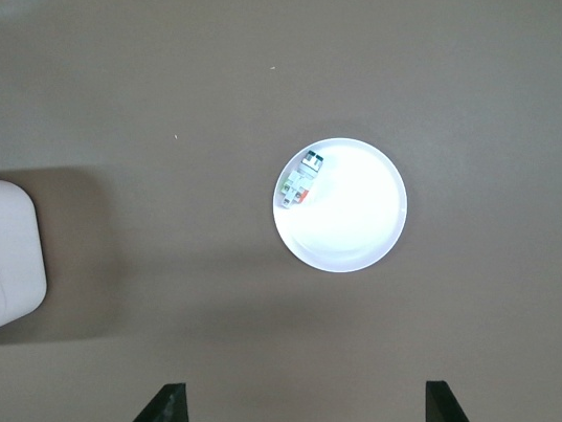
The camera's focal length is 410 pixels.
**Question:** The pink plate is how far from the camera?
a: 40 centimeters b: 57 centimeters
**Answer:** b

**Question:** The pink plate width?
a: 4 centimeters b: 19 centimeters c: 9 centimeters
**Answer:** b

